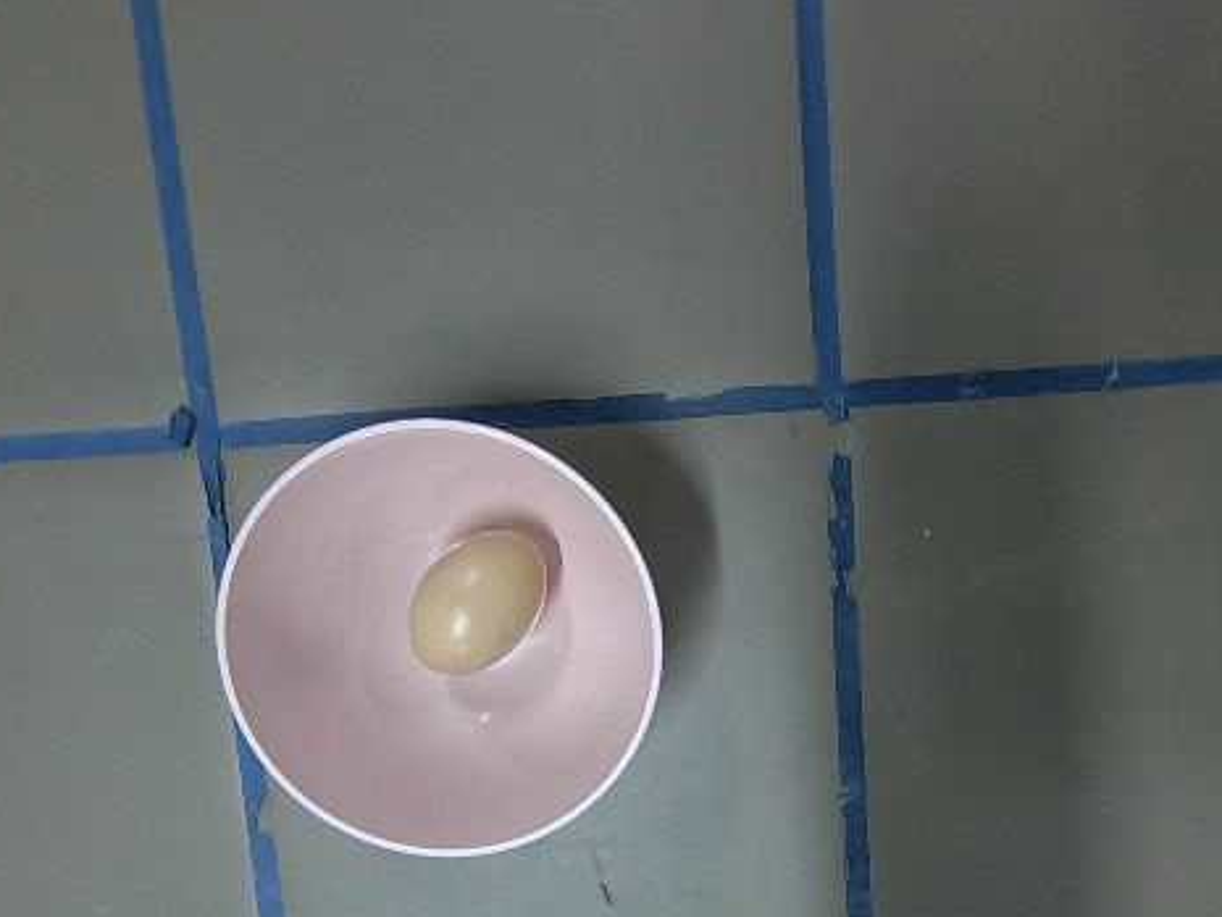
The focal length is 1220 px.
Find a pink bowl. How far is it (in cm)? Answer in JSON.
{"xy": [421, 763], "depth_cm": 45.2}
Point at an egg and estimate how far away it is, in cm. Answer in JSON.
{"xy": [479, 595], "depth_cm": 43.0}
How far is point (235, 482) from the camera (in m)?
0.465
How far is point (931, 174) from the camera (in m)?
0.441
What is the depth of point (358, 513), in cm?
43.7
